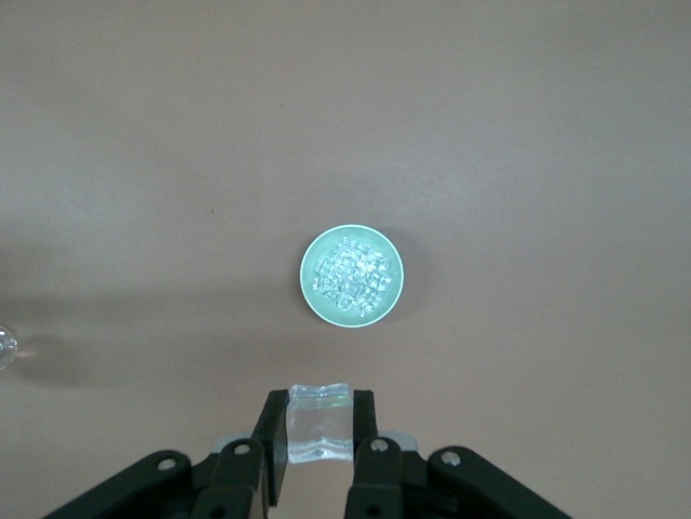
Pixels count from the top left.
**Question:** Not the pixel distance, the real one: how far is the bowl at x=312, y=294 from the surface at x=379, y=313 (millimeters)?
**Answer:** About 93mm

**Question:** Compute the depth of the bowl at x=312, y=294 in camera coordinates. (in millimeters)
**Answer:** About 563mm

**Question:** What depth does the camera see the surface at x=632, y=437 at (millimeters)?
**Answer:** About 606mm

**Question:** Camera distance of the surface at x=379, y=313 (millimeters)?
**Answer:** About 552mm

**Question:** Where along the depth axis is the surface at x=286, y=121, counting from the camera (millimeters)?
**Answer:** About 579mm

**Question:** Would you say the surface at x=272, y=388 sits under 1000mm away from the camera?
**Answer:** Yes

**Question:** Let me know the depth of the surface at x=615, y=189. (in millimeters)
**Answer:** About 577mm

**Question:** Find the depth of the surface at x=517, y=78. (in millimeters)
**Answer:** About 568mm

